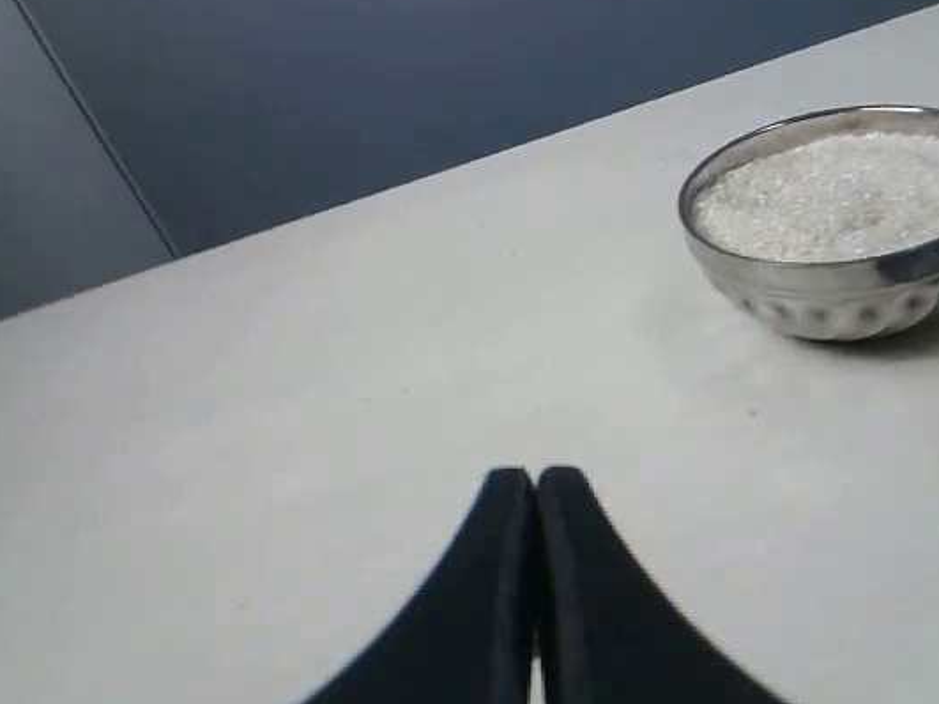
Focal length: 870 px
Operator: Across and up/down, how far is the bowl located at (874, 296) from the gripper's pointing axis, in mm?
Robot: Move 132 mm to the right and 43 mm down.
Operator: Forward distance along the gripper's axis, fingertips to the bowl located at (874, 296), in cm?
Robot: The bowl located at (874, 296) is 21 cm ahead.
